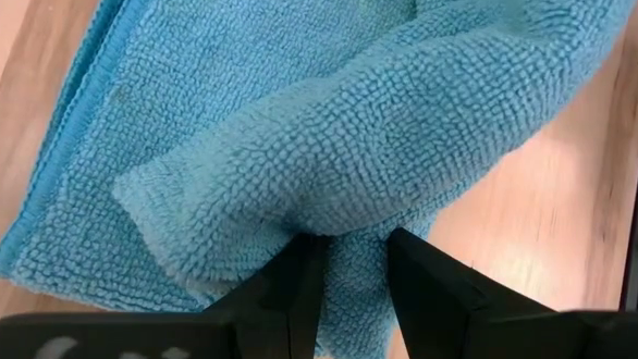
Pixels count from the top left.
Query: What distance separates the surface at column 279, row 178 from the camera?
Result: 7.7 cm
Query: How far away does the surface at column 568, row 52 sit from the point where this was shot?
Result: 7.8 cm
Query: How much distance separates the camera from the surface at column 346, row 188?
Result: 8.0 cm
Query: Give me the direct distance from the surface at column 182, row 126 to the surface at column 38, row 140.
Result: 3.4 cm
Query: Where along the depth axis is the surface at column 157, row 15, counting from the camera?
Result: 9.2 cm
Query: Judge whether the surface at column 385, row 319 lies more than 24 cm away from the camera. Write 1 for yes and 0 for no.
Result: 0
